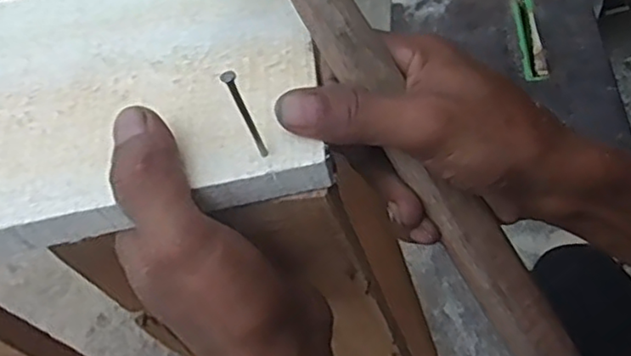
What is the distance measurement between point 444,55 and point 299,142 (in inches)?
2.94

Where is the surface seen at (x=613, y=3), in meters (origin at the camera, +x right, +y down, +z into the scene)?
(0.617, -0.362, 1.170)

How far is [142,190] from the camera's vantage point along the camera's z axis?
25.9 centimetres

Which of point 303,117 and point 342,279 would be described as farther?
point 342,279

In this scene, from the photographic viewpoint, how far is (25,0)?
369mm

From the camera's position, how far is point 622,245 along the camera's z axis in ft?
0.952

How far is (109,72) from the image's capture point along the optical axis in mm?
321

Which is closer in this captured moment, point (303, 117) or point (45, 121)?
point (303, 117)

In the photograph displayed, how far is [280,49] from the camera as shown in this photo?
0.306 metres

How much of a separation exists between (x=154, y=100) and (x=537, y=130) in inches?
6.82

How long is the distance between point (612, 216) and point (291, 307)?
0.501ft

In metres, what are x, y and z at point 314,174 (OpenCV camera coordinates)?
(0.001, -0.002, 0.270)

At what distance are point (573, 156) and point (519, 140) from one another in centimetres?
2.9

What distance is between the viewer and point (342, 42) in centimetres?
26.8

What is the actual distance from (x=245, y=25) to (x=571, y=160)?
0.569ft

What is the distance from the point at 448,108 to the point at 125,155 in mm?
129

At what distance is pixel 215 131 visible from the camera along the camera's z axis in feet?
0.936

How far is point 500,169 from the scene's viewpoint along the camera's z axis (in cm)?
25.6

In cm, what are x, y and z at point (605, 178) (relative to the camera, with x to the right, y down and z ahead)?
(13.2, 0.1, 26.3)

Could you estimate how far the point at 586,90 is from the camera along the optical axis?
80.7 cm
